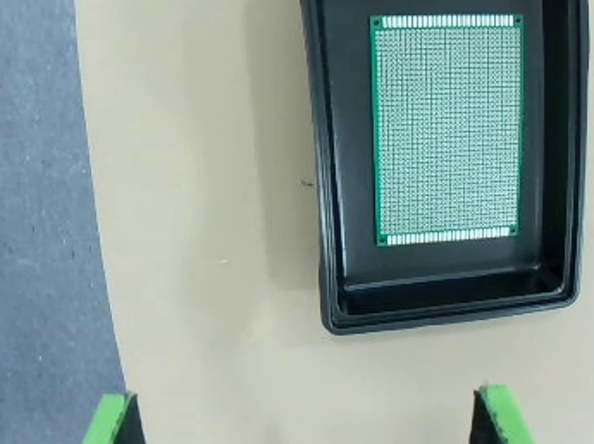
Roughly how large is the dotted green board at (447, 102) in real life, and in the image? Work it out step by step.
True size: about 11.8 cm
Edges: (446, 16), (450, 240)
Size in the image = sqrt((450 - 446)^2 + (240 - 16)^2) = 224 px
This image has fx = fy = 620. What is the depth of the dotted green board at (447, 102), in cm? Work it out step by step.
Distance from the camera = focal length * true size / size in the image = 620 * 11.8 / 224 = 32.7 cm
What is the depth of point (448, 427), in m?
0.372
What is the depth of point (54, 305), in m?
1.298
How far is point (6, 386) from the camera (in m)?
1.369
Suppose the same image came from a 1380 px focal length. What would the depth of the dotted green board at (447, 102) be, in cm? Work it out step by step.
Distance from the camera = focal length * true size / size in the image = 1380 * 11.8 / 224 = 72.7 cm
